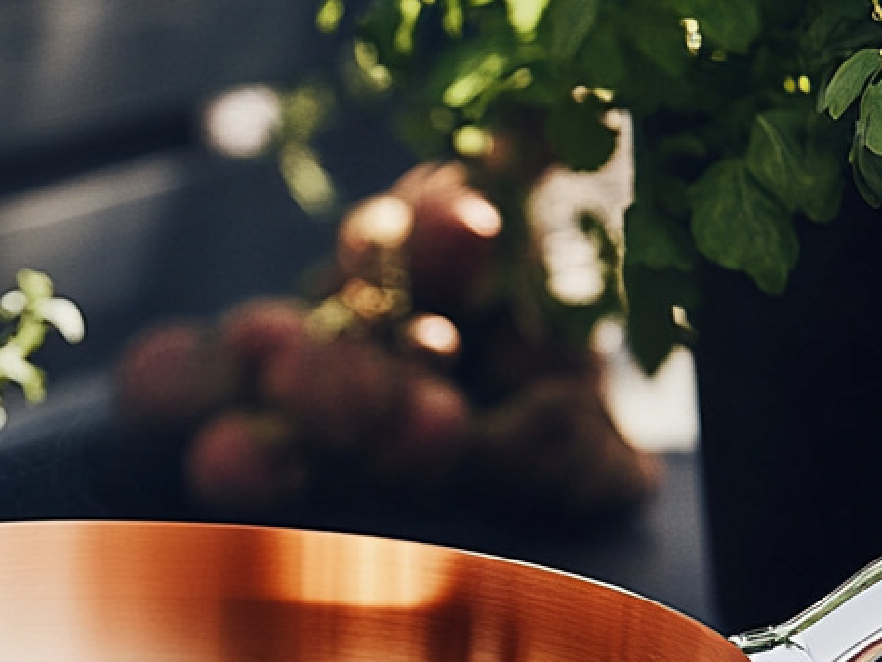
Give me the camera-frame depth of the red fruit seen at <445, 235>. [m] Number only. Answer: 1.3
